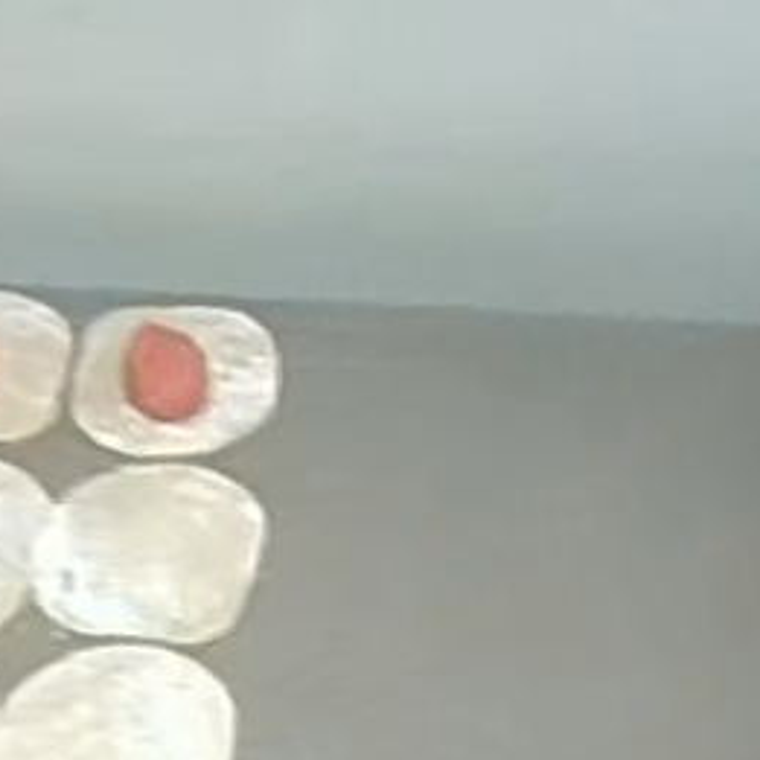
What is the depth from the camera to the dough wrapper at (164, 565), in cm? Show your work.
Edges: (34, 553), (263, 553)
Real size parallel to the image plane ≈ 8.4 cm
Size in pixels = 263 − 34 = 229 px
Focal length ≈ 1870 px
Depth = focal length × real size ÷ size in pixels = 1870 × 8.4 ÷ 229 = 68.6 cm
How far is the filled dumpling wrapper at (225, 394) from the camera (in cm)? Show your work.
Edges: (70, 381), (281, 381)
Real size parallel to the image plane ≈ 8.4 cm
Size in pixels = 281 − 70 = 211 px
Depth = focal length × real size ÷ size in pixels = 1870 × 8.4 ÷ 211 = 74.4 cm
